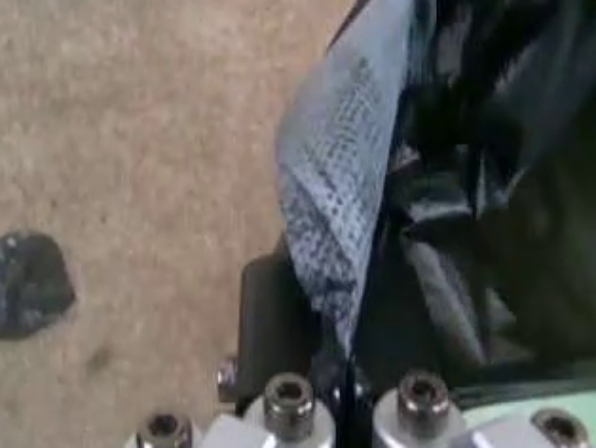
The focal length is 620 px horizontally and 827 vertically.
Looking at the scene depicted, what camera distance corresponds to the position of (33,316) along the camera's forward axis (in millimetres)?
395

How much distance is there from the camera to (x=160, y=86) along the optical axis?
508 mm

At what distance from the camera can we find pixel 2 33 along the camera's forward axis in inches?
19.71

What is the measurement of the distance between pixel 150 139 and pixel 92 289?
4.34 inches

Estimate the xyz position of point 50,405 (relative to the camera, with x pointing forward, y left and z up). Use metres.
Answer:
(0.373, 0.155, -0.085)

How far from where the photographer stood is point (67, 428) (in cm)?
37.0

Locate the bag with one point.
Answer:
[551,177]

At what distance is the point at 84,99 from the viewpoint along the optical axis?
48.6cm

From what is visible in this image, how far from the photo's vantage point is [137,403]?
15.15 inches

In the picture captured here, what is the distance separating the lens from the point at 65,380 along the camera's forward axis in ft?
1.255

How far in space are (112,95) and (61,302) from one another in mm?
149

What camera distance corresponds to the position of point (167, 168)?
1.549 ft

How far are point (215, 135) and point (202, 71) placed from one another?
55 millimetres

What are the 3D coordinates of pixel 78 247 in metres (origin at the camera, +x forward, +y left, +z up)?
(0.426, 0.155, -0.013)
